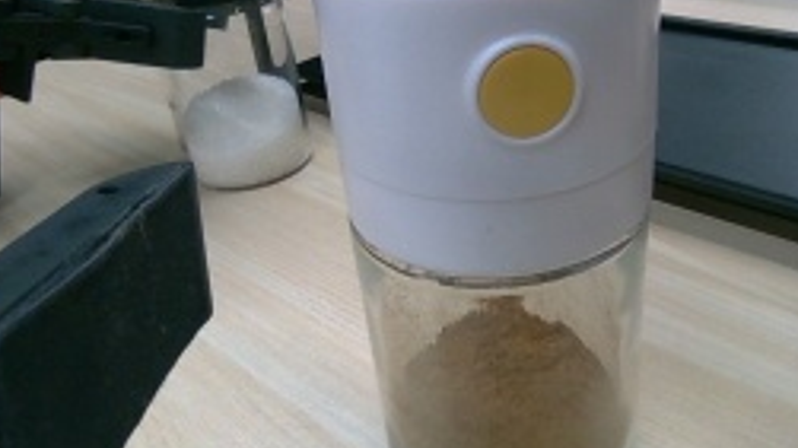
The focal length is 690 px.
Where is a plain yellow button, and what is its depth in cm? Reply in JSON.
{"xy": [526, 90], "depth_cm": 11.5}
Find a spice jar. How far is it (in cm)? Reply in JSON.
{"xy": [494, 233], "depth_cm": 12.7}
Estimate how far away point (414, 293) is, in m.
0.139
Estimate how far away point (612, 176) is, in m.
0.129
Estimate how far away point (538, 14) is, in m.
0.110
